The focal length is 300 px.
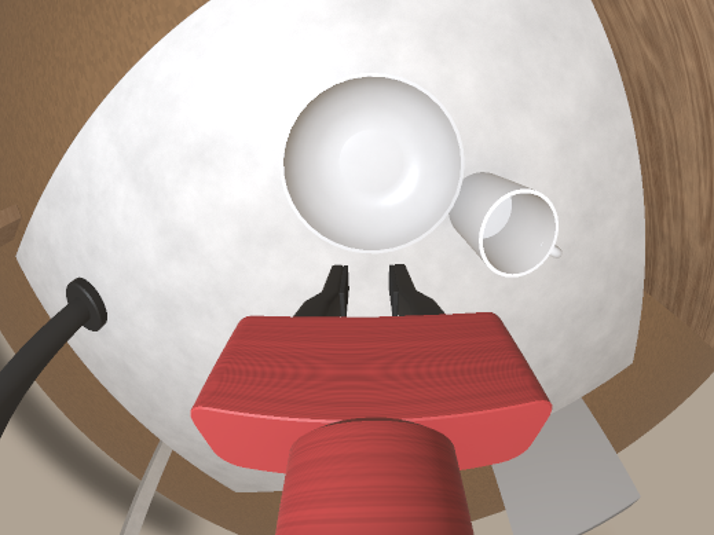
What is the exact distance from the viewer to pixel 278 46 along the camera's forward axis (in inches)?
8.38

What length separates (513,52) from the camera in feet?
0.68

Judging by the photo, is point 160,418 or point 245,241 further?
point 160,418

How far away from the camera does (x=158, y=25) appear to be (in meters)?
0.72

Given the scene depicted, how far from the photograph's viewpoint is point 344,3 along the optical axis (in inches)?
7.64

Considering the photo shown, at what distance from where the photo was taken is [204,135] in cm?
24.9

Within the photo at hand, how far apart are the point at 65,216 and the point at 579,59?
68.8 cm

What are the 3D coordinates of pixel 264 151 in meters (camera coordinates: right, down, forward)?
(-0.088, -0.108, 0.257)

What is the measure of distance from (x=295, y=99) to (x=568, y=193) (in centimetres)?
30.2

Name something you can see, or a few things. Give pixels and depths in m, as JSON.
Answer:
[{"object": "bowl", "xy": [372, 162], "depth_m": 0.258}, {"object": "mug", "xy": [509, 224], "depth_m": 0.272}]

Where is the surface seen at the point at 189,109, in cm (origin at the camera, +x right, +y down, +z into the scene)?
(-17.1, -15.5, 23.6)

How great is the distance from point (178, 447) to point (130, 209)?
0.55 meters

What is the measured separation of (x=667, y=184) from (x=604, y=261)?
0.948 feet

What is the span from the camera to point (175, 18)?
71.2 centimetres

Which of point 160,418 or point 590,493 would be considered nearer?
point 160,418

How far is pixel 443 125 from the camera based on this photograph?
0.711 feet

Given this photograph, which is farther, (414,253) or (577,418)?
(577,418)

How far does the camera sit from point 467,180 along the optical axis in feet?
0.83
